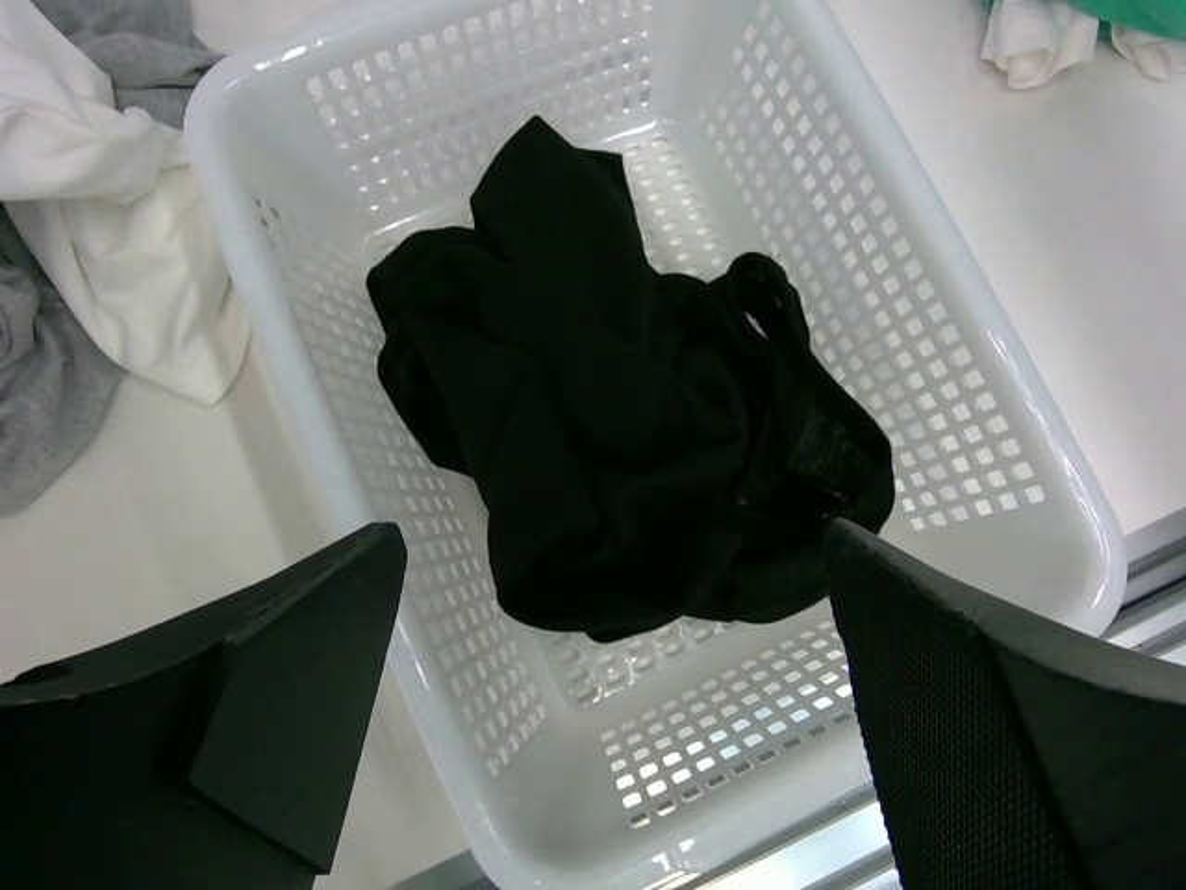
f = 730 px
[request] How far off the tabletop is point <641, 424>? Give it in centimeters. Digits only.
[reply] 9.5
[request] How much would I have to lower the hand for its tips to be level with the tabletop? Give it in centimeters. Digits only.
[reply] 21.4
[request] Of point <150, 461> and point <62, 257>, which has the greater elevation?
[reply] point <62, 257>
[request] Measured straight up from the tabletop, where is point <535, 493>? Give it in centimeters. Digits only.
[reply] 10.4
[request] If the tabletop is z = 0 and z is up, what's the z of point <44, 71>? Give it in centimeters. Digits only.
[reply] 6.4
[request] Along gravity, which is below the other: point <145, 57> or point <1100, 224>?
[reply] point <1100, 224>
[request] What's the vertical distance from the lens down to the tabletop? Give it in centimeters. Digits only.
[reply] 36.4
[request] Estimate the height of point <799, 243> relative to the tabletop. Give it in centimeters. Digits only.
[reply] 4.3
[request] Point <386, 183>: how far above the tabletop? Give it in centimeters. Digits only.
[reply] 2.9
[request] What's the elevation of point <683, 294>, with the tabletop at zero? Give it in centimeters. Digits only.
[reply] 4.0
